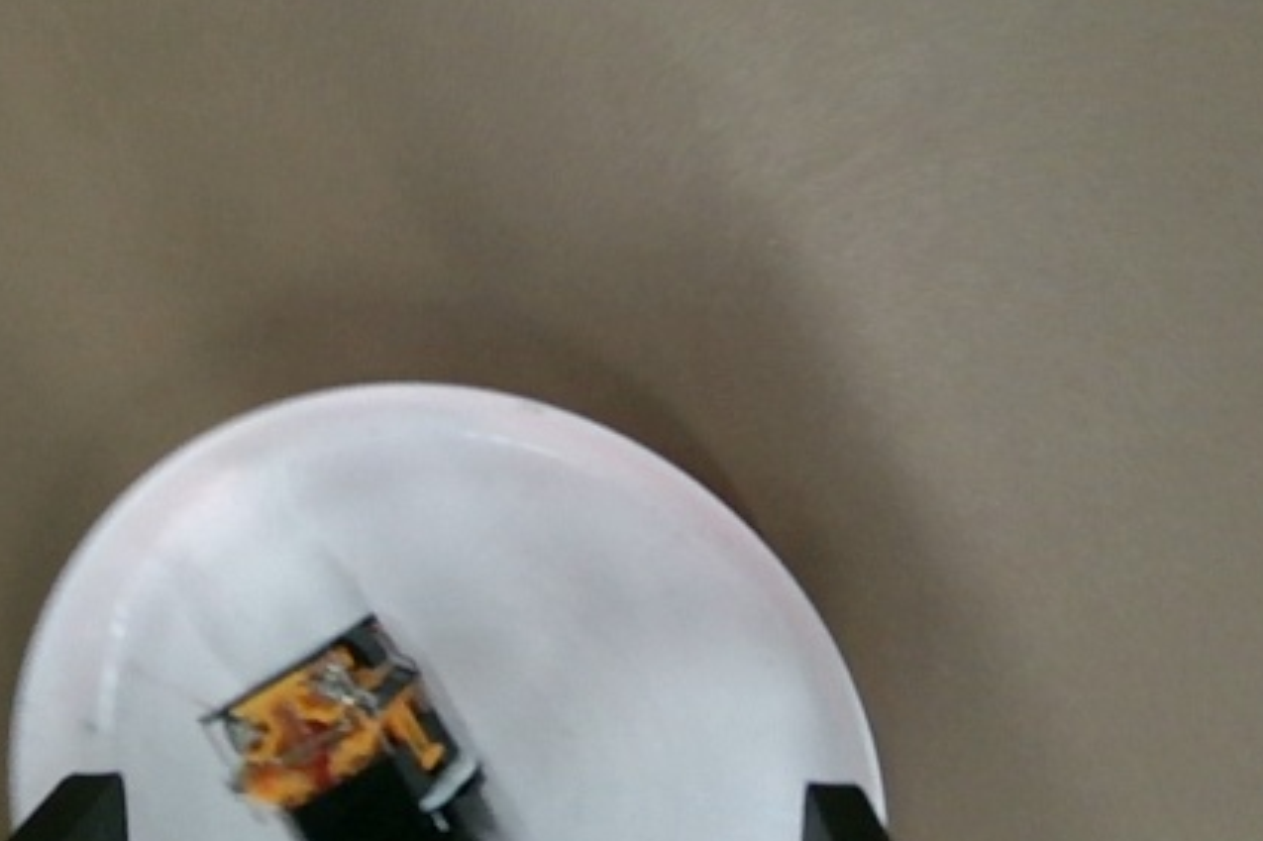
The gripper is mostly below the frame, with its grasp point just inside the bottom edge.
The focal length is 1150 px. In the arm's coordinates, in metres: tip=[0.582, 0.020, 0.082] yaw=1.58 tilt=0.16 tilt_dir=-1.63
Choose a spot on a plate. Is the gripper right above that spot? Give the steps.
Plate: at (604, 566)
Going straight down, the gripper lands at: (554, 639)
Offset right in the picture ≈ 0.010 m
Offset up in the picture ≈ 0.017 m
Picture right, in the arm's axes = (cos(yaw), sin(yaw)) = (cos(1.58), sin(1.58)) = (-0.009, 1.000)
Picture up, in the arm's axes = (-sin(yaw), cos(yaw)) = (-1.000, -0.009)
Move = offset right × picture right + offset up × picture up = 0.010 × (-0.009, 1.000) + 0.017 × (-1.000, -0.009) = (-0.017, 0.010) m
Goal = tip + move = (0.582, 0.020) + (-0.017, 0.010) = (0.565, 0.030) m
Length of the move = √((-0.017)² + 0.010²) = 0.01972 m
Lined up (within 0.02 m)? 0.01972 < 0.02, so yes
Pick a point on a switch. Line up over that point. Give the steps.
Switch: at (364, 791)
Going straight down, the gripper lands at: (554, 639)
Offset right in the picture ≈ -0.034 m
Offset up in the picture ≈ -0.024 m
Picture right, in the arm's axes = (cos(yaw), sin(yaw)) = (cos(1.58), sin(1.58)) = (-0.009, 1.000)
Picture up, in the arm's axes = (-sin(yaw), cos(yaw)) = (-1.000, -0.009)
Move = offset right × picture right + offset up × picture up = -0.034 × (-0.009, 1.000) + (-0.024) × (-1.000, -0.009) = (0.024, -0.034) m
Goal = tip + move = (0.582, 0.020) + (0.024, -0.034) = (0.606, -0.014) m
Length of the move = √(0.024² + (-0.034)²) = 0.042 m
Lined up before moving (within 0.02 m)? 0.042 ≥ 0.02, so no
